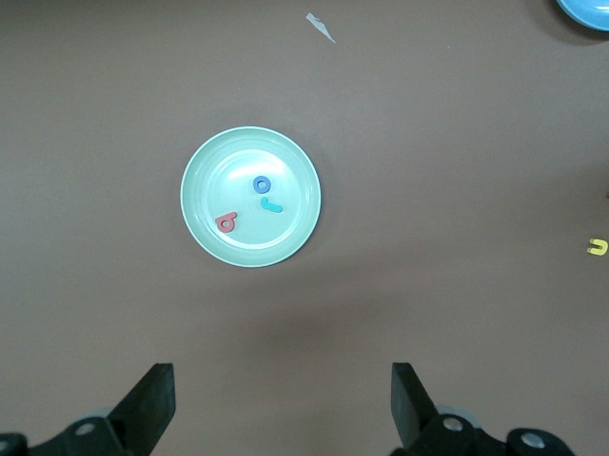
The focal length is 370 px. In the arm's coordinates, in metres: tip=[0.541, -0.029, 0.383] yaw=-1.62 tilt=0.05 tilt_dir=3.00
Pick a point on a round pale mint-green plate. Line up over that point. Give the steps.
Round pale mint-green plate: pixel (206, 162)
Where the gripper would land: (301, 239)
Gap right in the image ≈ -0.134 m
Gap up in the image ≈ 0.112 m
Image right, in the arm's axes = (cos(yaw), sin(yaw)) = (cos(-1.62), sin(-1.62)) = (-0.049, -0.999)
Image up, in the arm's axes = (-sin(yaw), cos(yaw)) = (0.999, -0.049)
Move = gap right × image right + gap up × image up = -0.134 × (-0.049, -0.999) + 0.112 × (0.999, -0.049) = (0.118, 0.128) m
Goal = tip + move = (0.541, -0.029) + (0.118, 0.128) = (0.659, 0.099) m
Length of the move = √(0.118² + 0.128²) = 0.174 m
Lined up before the move (within 0.02 m)? 0.174 ≥ 0.02, so no
